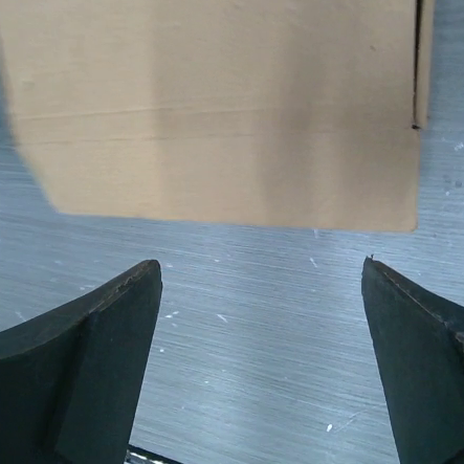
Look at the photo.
### Please report the distance between the fingertips and the cardboard at column 242, row 92.
approx. 10.6 cm

